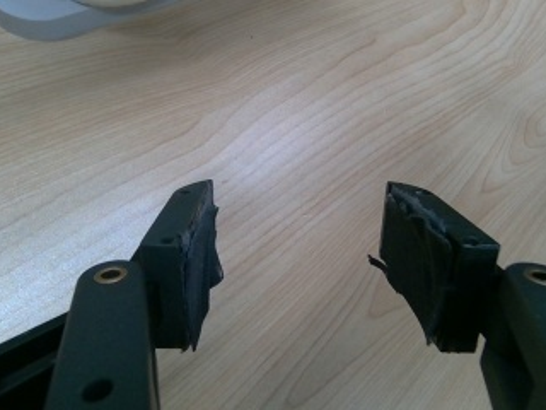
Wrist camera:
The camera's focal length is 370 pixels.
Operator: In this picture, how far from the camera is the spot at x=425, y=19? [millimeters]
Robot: 303
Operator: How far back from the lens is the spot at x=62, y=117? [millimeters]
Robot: 165
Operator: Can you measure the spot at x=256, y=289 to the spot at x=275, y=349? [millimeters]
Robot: 27
